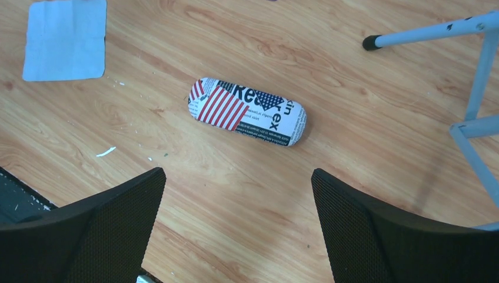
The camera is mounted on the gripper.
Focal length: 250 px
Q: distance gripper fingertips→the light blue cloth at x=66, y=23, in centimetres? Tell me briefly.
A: From the end effector fingertips to the light blue cloth at x=66, y=23 it is 44.3 centimetres.
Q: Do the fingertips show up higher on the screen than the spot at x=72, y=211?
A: Yes.
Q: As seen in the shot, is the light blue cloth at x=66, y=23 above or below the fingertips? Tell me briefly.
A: In the shot, the light blue cloth at x=66, y=23 is above the fingertips.
